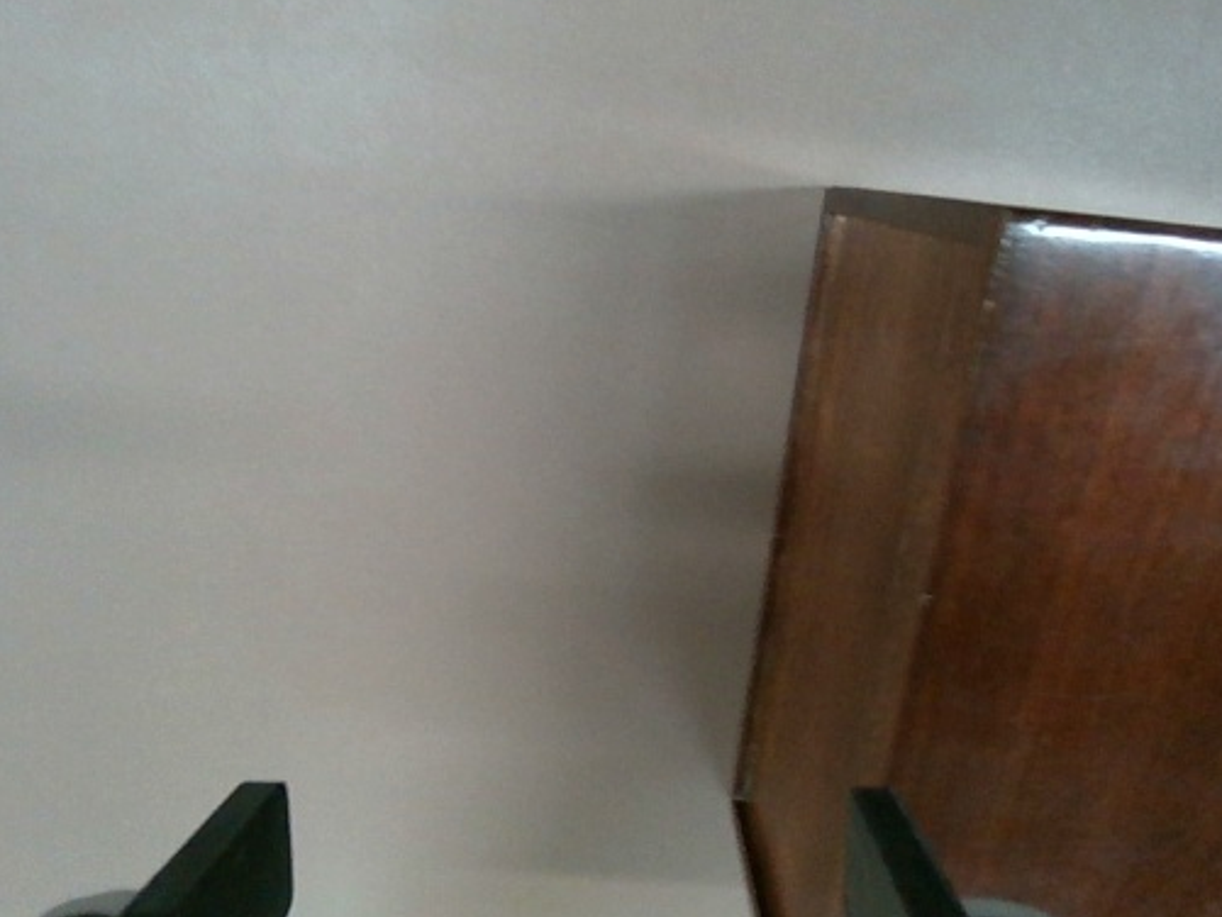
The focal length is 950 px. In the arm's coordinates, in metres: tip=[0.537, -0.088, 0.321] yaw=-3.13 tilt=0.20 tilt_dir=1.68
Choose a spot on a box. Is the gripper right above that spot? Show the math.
Box: at (1106, 615)
Spot straight below the gripper: (593, 418)
Offset right in the picture ≈ 0.158 m
Offset up in the picture ≈ -0.016 m
Picture right, in the arm's axes = (cos(yaw), sin(yaw)) = (cos(-3.13), sin(-3.13)) = (-1.000, -0.012)
Picture up, in the arm's axes = (-sin(yaw), cos(yaw)) = (0.012, -1.000)
Move = offset right · picture right + offset up · picture up = 0.158 · (-1.000, -0.012) + (-0.016) · (0.012, -1.000) = (-0.158, 0.014) m
Goal = tip + move = (0.537, -0.088) + (-0.158, 0.014) = (0.379, -0.074) m
Distance to move = √((-0.158)² + 0.014²) = 0.159 m
Lined up (within 0.02 m)? 0.159 ≥ 0.02, so no
